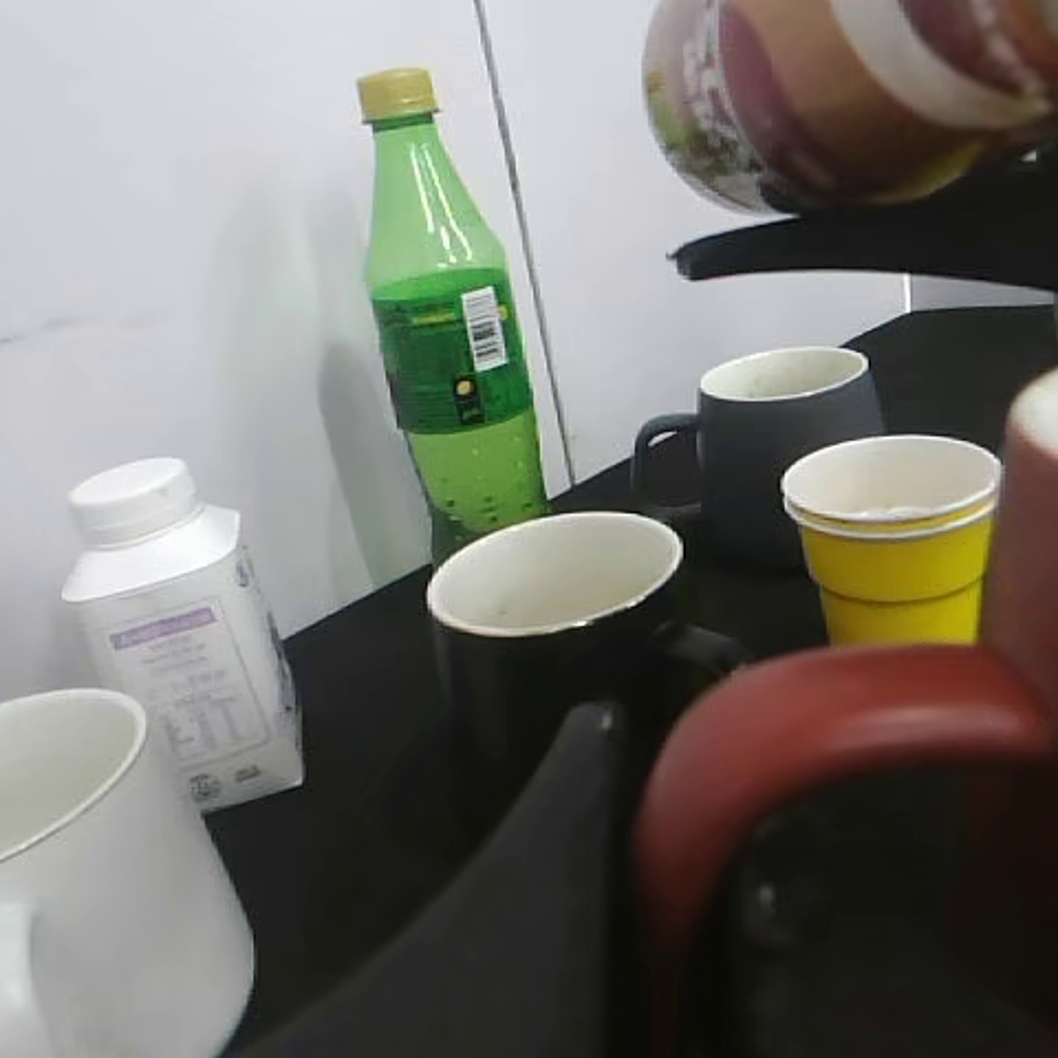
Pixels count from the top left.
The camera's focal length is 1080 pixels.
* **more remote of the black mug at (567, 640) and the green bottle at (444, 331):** green bottle
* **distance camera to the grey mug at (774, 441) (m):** 0.464
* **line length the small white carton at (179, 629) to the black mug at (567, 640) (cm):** 14.7
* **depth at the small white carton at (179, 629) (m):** 0.363
